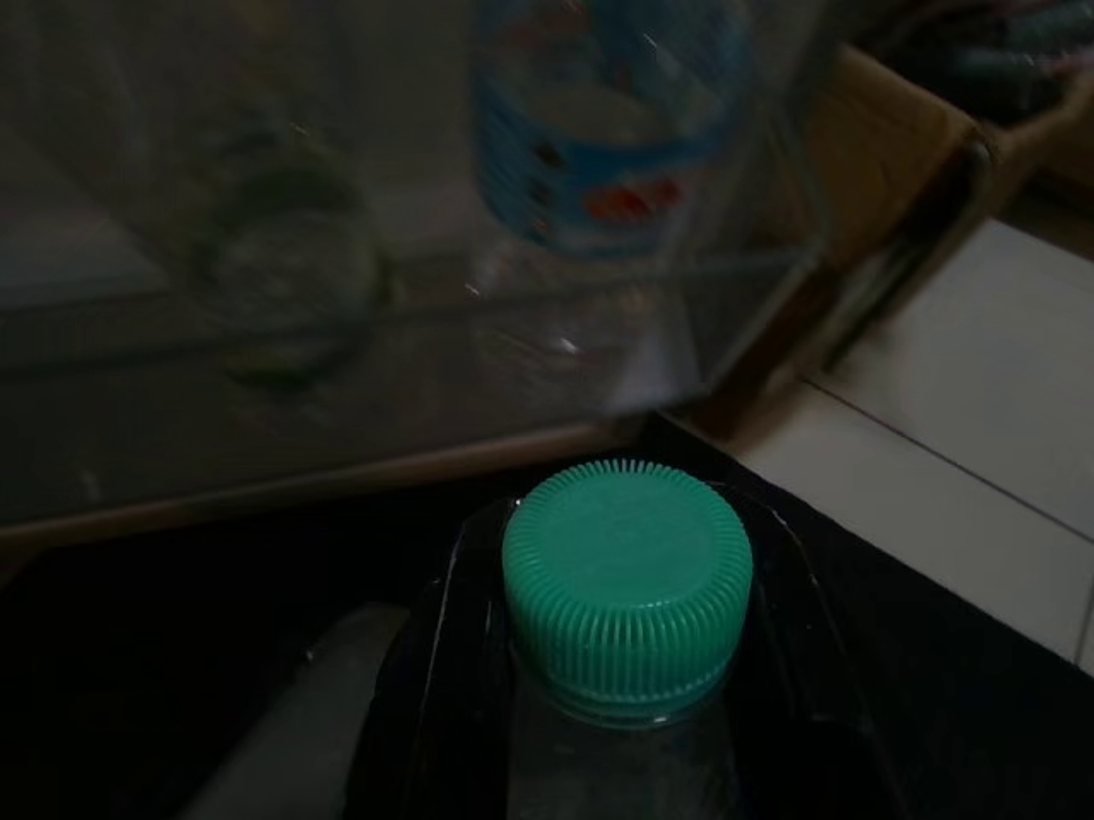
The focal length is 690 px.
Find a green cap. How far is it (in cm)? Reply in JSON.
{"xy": [628, 583], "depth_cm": 6.8}
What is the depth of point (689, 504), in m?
0.08
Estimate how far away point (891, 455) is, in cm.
33.2
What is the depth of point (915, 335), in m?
0.36
